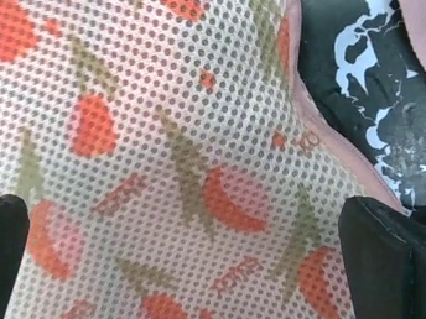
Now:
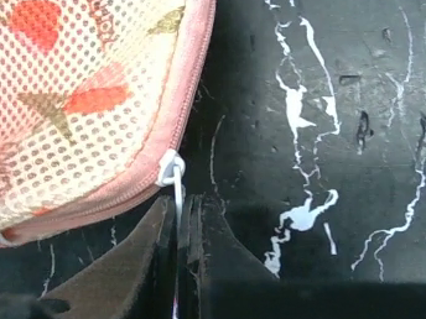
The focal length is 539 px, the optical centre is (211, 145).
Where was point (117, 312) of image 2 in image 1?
on the gripper
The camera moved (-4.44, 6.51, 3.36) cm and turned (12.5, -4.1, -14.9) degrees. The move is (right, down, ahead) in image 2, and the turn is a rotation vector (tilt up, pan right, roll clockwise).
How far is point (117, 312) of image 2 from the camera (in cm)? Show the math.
Match in image 1: it moves with the camera, so can't triangulate
Depth by eye: about 6.9 cm
